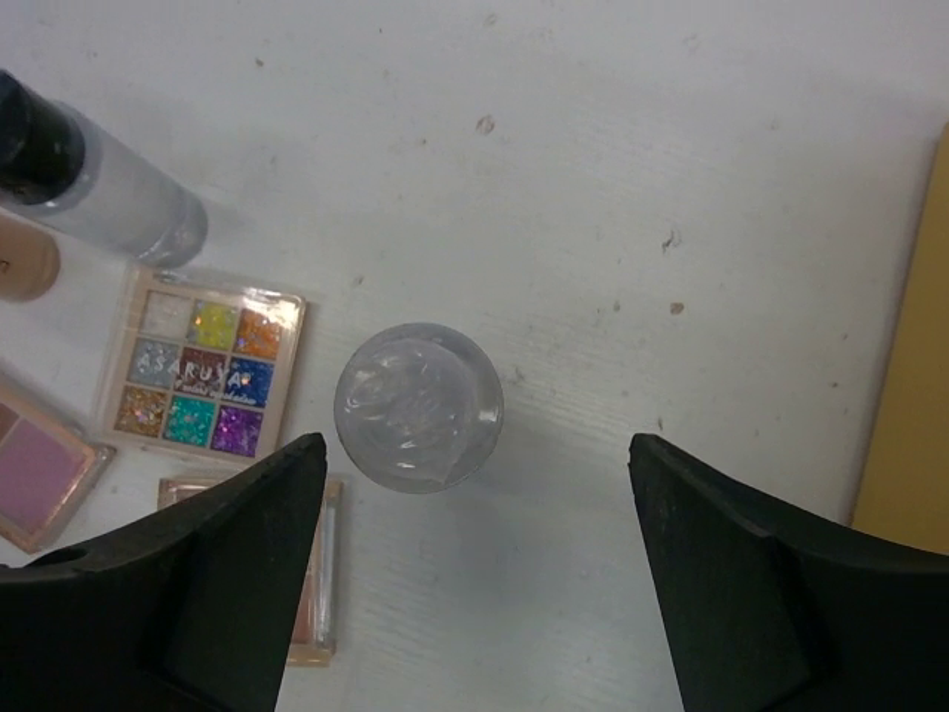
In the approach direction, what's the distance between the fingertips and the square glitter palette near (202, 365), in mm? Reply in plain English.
The approach-axis offset between the TCP and the square glitter palette near (202, 365) is 68 millimetres.
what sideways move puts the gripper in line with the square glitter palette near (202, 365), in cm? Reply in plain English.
In the left-right direction, the square glitter palette near (202, 365) is displaced from the claw by 10.6 centimetres to the left.
